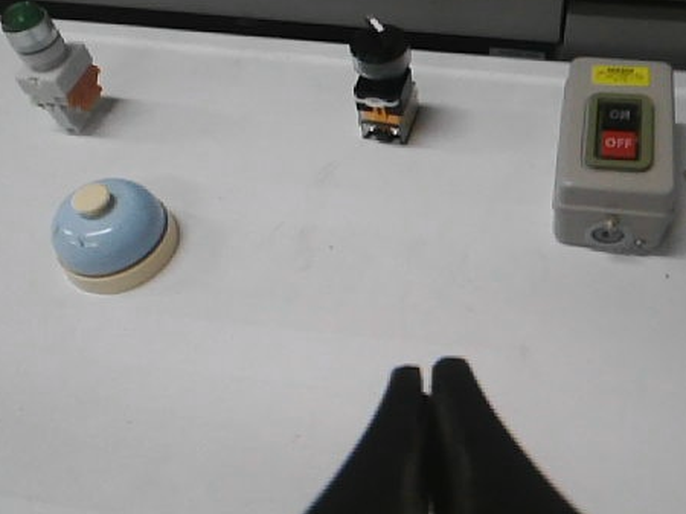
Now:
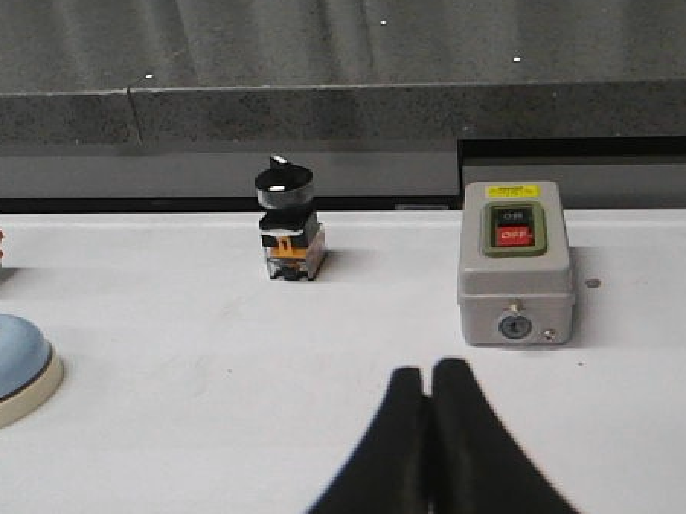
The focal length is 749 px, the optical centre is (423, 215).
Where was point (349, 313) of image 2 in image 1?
[442, 188]
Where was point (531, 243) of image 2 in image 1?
[636, 156]
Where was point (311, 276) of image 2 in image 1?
[404, 139]
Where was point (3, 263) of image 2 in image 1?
[103, 95]
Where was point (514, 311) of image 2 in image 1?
[609, 225]
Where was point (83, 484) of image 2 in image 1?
[211, 356]
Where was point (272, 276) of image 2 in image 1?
[365, 136]
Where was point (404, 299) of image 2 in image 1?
[496, 176]
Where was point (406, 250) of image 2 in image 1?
[499, 112]
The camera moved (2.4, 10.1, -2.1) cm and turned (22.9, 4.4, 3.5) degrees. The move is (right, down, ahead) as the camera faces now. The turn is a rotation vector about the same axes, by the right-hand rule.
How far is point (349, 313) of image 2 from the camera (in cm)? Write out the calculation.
Match in image 1: (442, 188)
Lens distortion: small
Corrected for the turn = (442, 188) rotated by (-22.9, -4.4, -3.5) degrees = (391, 501)
Parallax in y = 501 - 313 = 188 px
Pixels from centre = 501 - 215 = 286 px
Depth = (focal length × move down - pixels from centre × move ahead) / parallax = (749 × 10.1 - 286 × (-2.1)) / 188 = (7564.9 - (-600.6)) / 188 = 8165.5 / 188 = 43.4 cm
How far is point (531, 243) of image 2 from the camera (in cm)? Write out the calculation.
Match in image 1: (636, 156)
Lens distortion: small
Corrected for the turn = (636, 156) rotated by (-22.9, -4.4, -3.5) degrees = (588, 450)
Parallax in y = 450 - 243 = 207 px
Pixels from centre = 450 - 215 = 235 px
Depth = (focal length × move down - pixels from centre × move ahead) / parallax = (749 × 10.1 - 235 × (-2.1)) / 207 = (7564.9 - (-493.5)) / 207 = 8058.4 / 207 = 38.9 cm
